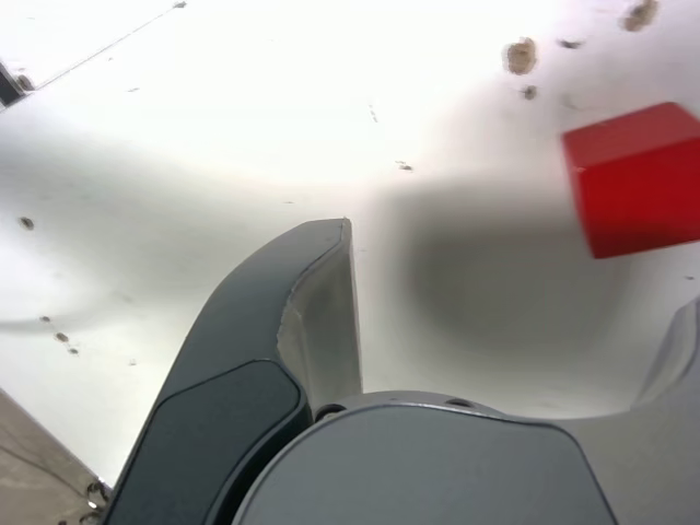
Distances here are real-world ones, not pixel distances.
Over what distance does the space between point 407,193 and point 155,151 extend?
139 millimetres

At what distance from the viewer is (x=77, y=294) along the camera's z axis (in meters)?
0.324

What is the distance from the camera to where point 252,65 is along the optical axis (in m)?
0.195

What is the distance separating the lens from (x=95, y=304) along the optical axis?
324mm

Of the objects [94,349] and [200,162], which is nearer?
[200,162]

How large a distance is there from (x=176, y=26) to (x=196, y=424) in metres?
0.192

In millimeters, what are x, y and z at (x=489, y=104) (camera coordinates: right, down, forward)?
(61, -67, 180)

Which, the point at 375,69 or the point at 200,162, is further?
the point at 200,162

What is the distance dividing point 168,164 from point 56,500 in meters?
3.467

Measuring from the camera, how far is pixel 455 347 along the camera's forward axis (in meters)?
0.261

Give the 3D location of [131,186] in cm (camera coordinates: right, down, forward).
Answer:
(-12.7, -4.5, 25.2)

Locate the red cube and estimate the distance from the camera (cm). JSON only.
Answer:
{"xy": [637, 177], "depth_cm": 14.6}

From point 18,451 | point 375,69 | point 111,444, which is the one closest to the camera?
point 375,69

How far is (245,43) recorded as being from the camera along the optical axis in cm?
19.0

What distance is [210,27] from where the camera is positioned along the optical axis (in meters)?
0.190

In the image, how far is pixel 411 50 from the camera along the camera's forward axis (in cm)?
17.6

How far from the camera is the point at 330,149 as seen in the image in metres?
0.209
